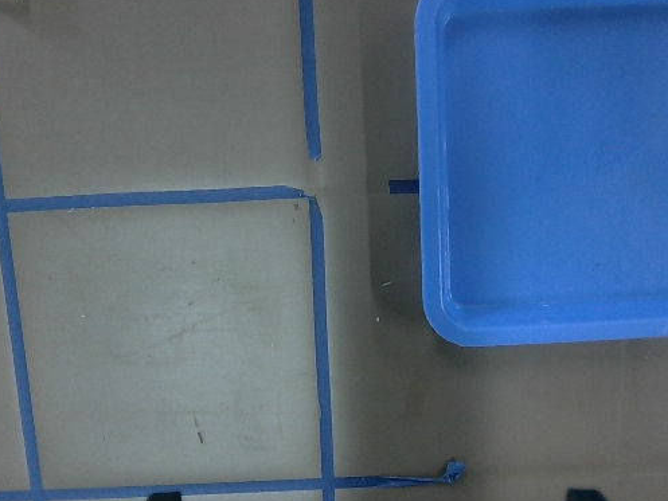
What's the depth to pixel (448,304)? 47.2 cm
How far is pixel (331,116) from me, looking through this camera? 46.6 cm
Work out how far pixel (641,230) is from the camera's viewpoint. 47.8 cm
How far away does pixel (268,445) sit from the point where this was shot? 50.0 cm
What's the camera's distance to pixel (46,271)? 48.0 cm
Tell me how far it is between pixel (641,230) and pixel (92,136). 42.1 cm
